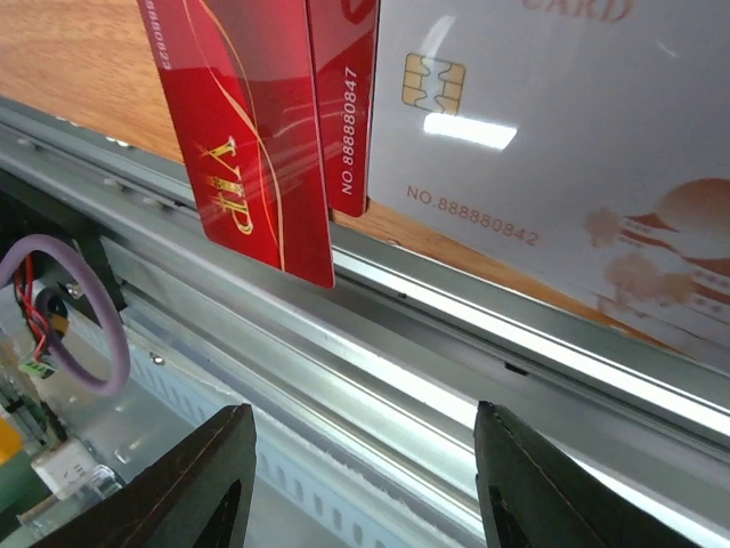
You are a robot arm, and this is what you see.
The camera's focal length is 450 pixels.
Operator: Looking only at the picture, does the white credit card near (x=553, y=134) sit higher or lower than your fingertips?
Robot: higher
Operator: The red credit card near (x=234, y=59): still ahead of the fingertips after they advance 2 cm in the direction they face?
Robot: yes
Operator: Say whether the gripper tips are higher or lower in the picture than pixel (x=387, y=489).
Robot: higher
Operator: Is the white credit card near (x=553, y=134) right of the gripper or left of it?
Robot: right
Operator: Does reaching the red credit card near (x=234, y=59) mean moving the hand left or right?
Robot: left
